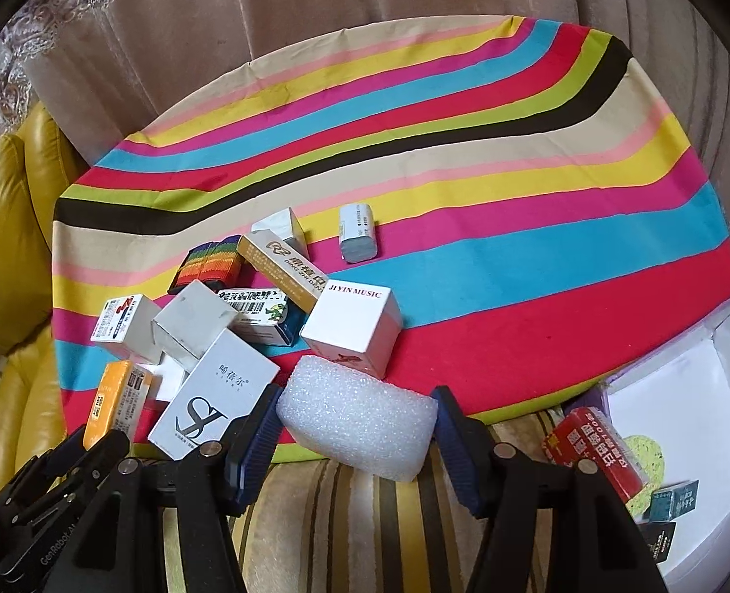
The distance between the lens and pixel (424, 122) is 0.372 meters.
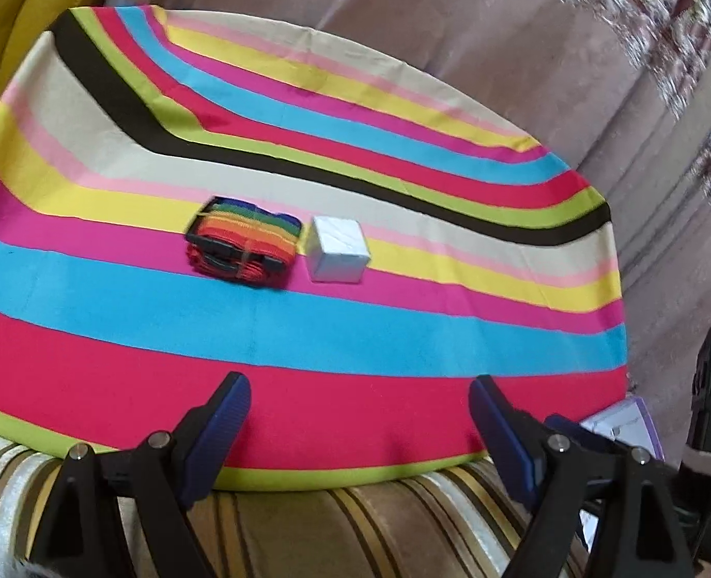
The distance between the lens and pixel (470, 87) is 0.541 meters.
